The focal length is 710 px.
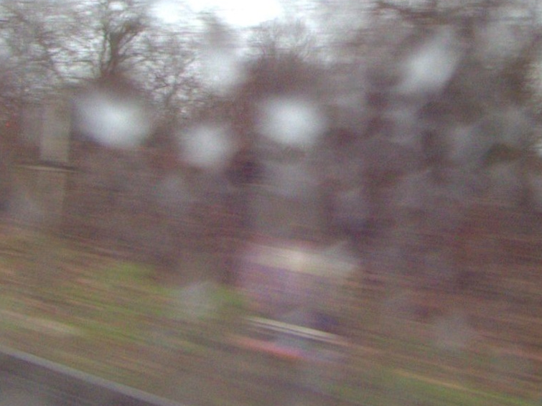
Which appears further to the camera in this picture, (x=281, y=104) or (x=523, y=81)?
(x=281, y=104)

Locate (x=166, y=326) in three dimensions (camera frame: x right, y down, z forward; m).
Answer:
(-1.12, 1.28, 7.65)

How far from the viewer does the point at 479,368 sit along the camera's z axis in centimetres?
656

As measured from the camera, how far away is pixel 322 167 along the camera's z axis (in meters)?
11.2

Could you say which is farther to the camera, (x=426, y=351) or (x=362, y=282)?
(x=362, y=282)

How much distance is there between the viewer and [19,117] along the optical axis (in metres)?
15.1

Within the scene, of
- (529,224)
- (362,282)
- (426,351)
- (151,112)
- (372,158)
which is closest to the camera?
(426,351)

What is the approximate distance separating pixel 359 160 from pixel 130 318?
4.39 metres

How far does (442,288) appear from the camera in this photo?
26.6ft

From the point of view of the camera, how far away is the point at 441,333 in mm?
7345

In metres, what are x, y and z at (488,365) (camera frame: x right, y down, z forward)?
(2.08, 1.49, 6.65)

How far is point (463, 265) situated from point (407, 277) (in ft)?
2.30

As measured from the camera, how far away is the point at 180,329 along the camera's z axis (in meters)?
7.46

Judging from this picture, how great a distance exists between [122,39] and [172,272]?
40.7 feet

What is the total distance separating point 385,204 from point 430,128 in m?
1.45

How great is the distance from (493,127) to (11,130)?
28.4 feet

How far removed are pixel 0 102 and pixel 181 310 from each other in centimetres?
963

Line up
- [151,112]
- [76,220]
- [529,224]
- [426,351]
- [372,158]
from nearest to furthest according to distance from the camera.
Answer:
[426,351]
[529,224]
[372,158]
[76,220]
[151,112]

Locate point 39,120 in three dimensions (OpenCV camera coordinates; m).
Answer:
(-4.80, -1.63, 14.94)

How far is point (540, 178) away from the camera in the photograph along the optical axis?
32.0 ft

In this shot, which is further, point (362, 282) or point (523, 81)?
point (523, 81)

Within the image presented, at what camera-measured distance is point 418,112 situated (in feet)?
34.7

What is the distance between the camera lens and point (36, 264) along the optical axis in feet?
32.6
